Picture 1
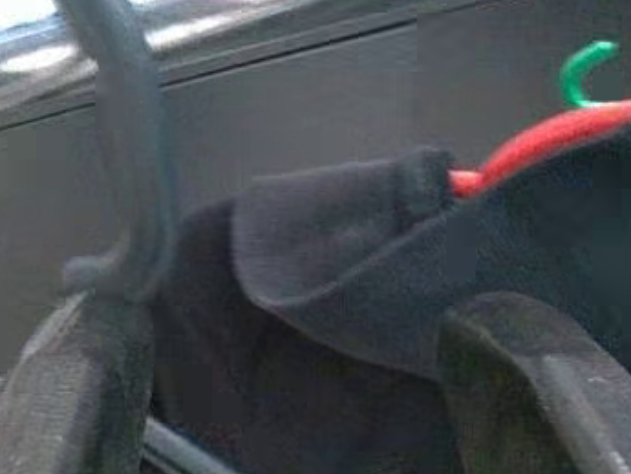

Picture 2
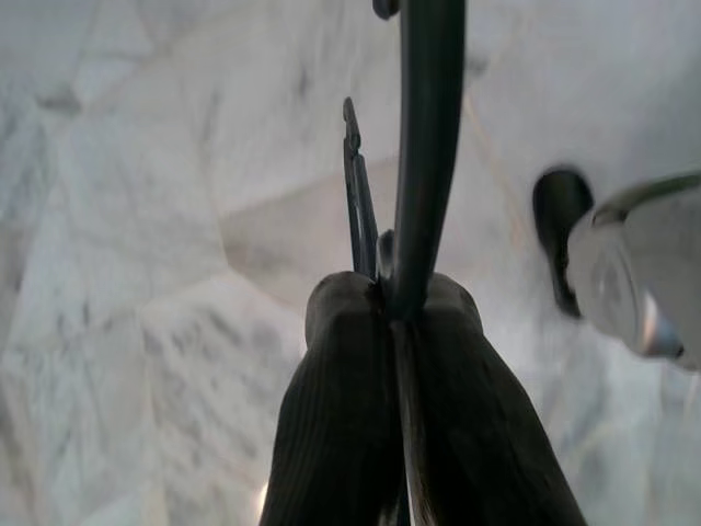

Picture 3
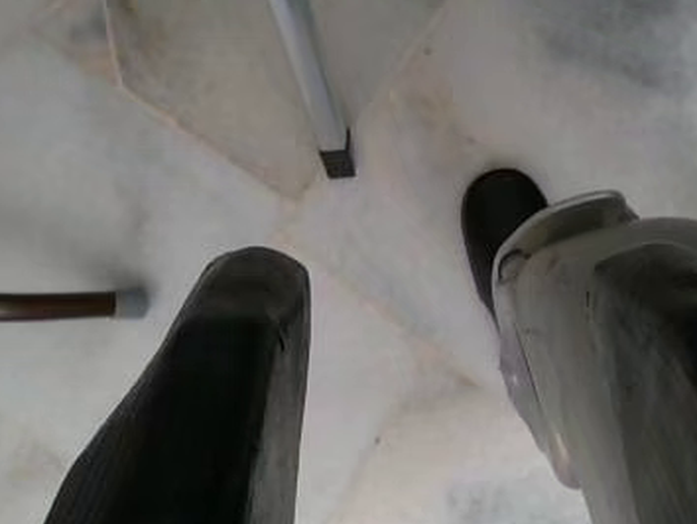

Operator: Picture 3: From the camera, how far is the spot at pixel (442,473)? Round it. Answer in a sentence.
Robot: The estimated depth of the spot at pixel (442,473) from the camera is 64 centimetres.
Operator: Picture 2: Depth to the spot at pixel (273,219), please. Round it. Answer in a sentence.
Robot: The z-distance from the camera to the spot at pixel (273,219) is 72 centimetres.
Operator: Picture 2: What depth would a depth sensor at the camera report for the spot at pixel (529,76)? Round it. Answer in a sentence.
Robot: The spot at pixel (529,76) is at a depth of 59 centimetres.
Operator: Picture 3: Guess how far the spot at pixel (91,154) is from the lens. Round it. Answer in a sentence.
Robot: The depth of the spot at pixel (91,154) is 65 centimetres.
